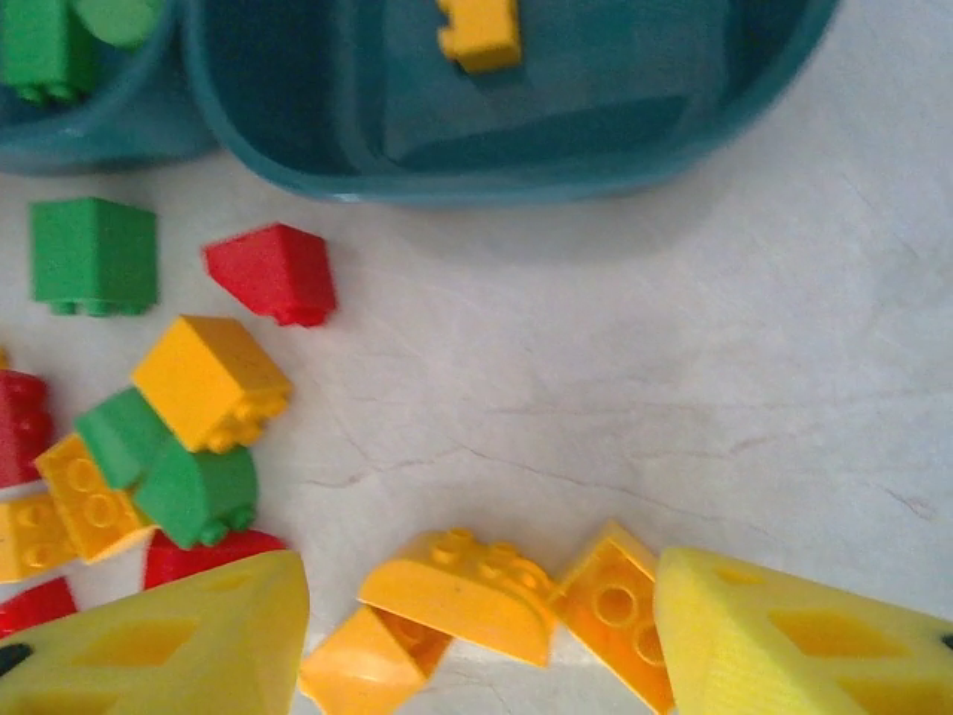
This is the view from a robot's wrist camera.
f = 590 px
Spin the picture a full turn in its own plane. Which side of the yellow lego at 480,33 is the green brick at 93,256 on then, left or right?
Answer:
Left
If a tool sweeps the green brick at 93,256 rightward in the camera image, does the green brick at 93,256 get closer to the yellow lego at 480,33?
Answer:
Yes
